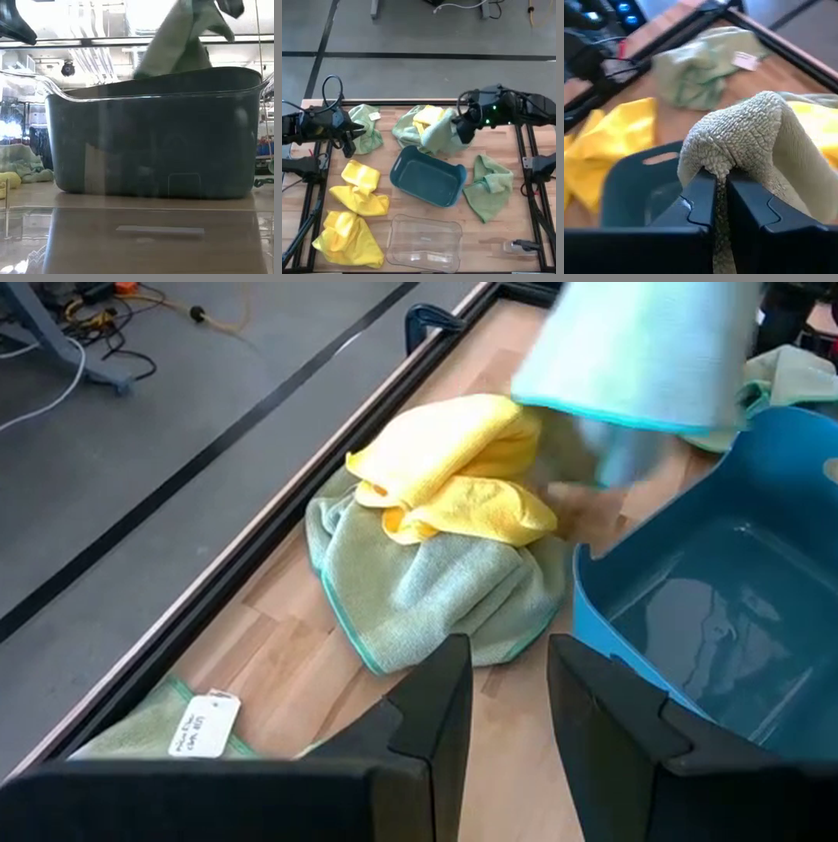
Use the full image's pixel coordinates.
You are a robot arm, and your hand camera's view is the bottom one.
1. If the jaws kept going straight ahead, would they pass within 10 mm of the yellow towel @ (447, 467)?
no
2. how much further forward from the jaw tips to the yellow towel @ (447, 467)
roughly 28.6 cm
